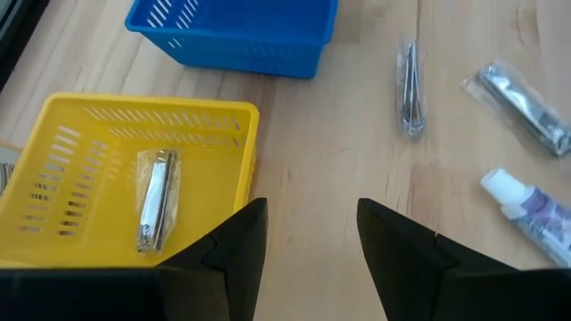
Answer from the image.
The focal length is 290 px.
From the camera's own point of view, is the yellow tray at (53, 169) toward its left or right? left
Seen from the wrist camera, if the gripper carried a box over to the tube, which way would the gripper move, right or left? right
